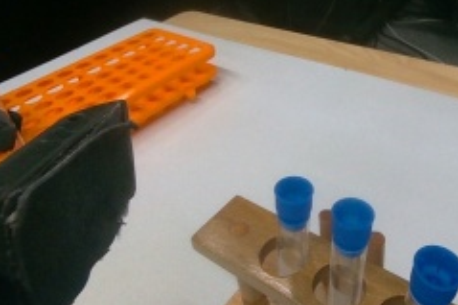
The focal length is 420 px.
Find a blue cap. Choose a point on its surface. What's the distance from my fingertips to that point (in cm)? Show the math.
Where the fingertips would meet: pixel (325, 117), depth ~ 11.2 cm
Blue cap: pixel (353, 213), depth ~ 16.0 cm
Forward = object depth - fingertip depth = 16.0 - 11.2 = 4.8 cm
Right of the fingertips ~ 1.5 cm
Down from the fingertips ~ 4.0 cm
Distance = sqrt(forward**2 + right**2 + down**2) = sqrt(4.8**2 + 1.5**2 + 4.0**2) = 6.4 cm
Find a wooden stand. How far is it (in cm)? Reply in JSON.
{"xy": [234, 240], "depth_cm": 20.1}
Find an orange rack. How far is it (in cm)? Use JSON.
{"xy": [150, 71], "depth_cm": 44.1}
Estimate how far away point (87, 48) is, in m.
0.63
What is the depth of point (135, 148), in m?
0.41
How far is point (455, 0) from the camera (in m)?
1.65
